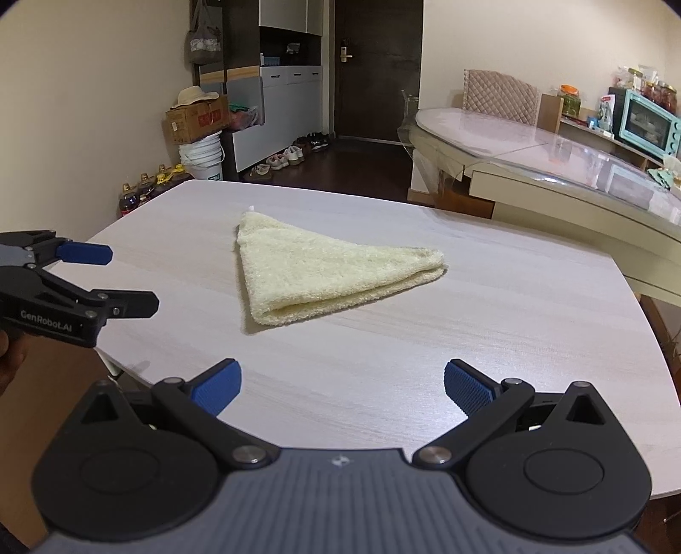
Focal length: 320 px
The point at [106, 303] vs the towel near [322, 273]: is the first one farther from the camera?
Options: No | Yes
No
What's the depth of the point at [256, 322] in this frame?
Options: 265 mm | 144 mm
265 mm
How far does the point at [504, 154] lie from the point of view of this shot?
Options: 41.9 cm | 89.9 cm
41.9 cm
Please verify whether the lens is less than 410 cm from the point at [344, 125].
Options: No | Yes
Yes
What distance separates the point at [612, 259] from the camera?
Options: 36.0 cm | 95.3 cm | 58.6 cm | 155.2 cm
36.0 cm
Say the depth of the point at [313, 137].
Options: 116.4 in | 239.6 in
116.4 in
